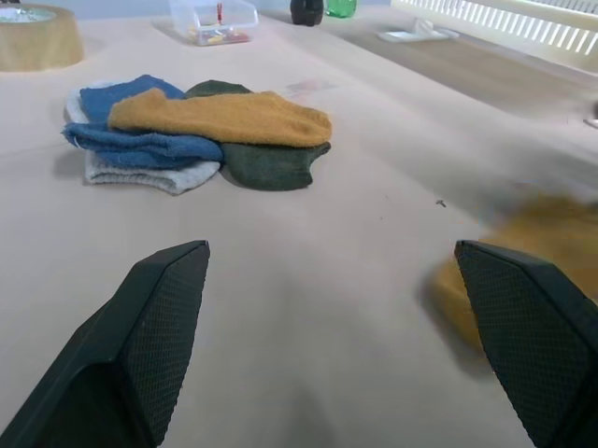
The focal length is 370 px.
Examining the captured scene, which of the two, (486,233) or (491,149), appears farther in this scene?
(491,149)

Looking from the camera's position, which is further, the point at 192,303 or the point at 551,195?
the point at 551,195

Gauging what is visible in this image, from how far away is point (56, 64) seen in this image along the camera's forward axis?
405 millimetres

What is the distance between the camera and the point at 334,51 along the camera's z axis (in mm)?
535

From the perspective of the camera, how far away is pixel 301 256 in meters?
0.204

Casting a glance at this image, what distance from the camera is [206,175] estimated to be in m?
0.256

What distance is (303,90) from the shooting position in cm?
40.5

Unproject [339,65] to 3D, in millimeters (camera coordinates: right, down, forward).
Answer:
(52, -215, 486)

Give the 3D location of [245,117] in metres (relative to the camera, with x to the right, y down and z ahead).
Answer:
(-0.044, -0.088, 0.293)

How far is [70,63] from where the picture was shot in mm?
417

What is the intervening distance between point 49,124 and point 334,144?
0.240 m

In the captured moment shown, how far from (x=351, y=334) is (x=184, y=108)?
0.212 m

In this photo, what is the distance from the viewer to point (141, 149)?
0.235 meters

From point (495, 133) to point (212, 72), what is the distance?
31.6 cm

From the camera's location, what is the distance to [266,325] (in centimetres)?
16.7

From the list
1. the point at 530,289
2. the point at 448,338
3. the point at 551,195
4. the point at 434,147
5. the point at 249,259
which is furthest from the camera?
the point at 434,147

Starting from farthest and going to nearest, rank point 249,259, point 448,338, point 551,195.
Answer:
point 551,195 → point 249,259 → point 448,338

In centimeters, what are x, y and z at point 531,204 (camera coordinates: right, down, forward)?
(16.2, -1.6, 25.6)

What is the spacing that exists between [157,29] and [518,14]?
495 mm

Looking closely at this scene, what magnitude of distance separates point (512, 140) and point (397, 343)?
0.276 meters

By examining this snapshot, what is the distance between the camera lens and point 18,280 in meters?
0.178

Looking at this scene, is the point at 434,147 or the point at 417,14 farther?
the point at 417,14

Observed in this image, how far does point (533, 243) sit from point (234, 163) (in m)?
0.199
